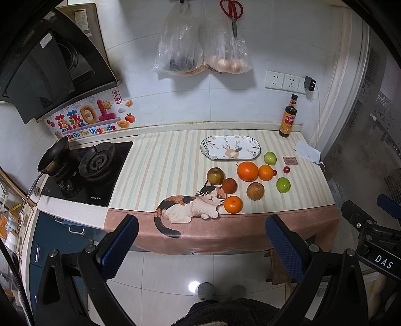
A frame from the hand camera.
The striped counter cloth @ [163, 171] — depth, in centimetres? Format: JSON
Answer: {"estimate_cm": 64.2}
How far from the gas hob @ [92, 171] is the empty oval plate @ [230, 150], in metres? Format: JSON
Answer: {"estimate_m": 0.696}
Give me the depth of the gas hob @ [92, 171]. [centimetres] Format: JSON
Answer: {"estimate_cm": 64.3}
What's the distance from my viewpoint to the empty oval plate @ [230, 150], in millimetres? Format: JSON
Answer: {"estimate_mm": 680}
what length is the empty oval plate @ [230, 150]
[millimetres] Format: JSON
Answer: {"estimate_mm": 273}
